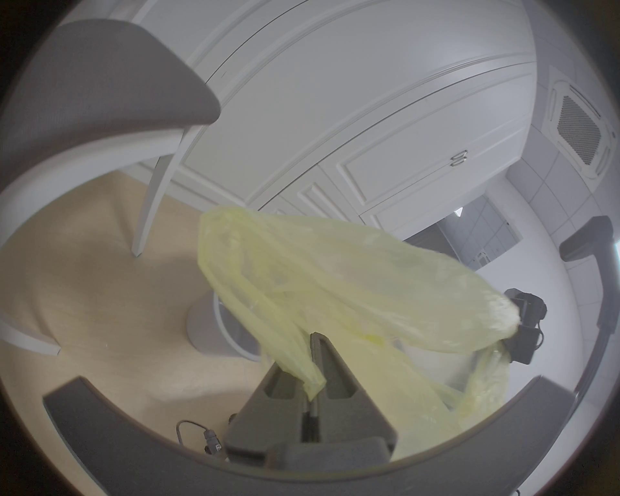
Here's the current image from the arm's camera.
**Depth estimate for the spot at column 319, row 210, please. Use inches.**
28.9 in

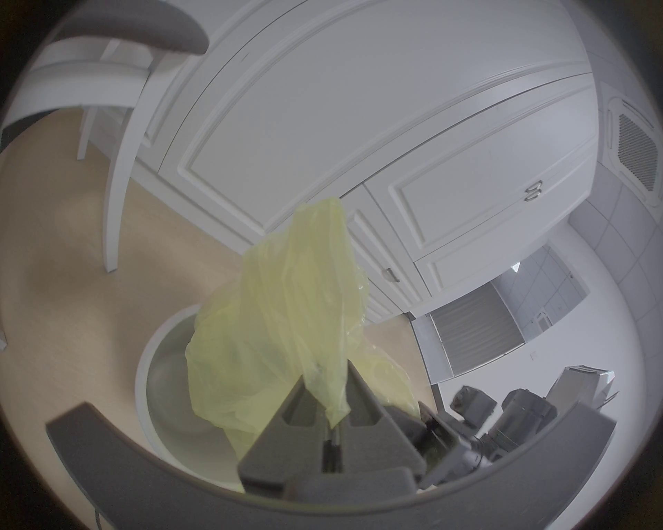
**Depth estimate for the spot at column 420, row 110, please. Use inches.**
11.5 in

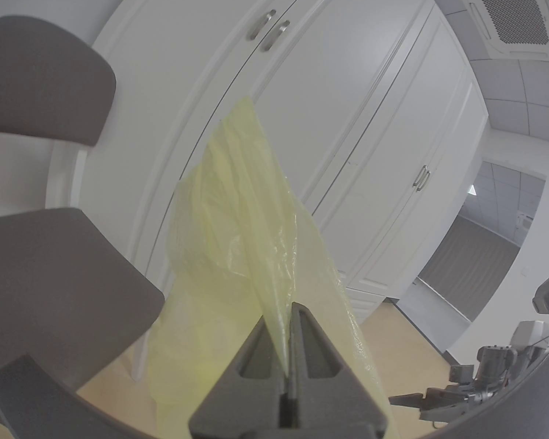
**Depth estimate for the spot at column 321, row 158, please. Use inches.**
20.9 in

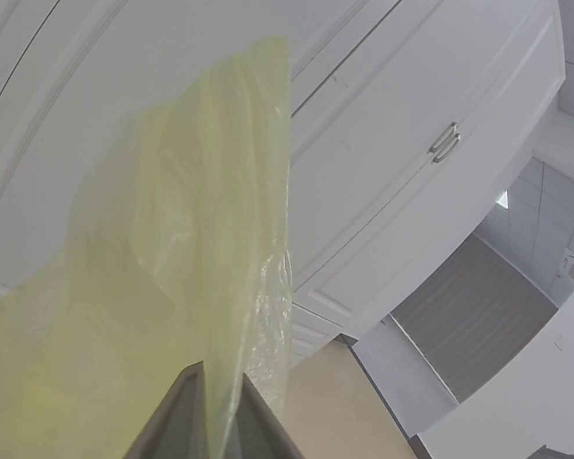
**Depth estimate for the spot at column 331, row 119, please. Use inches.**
22.3 in

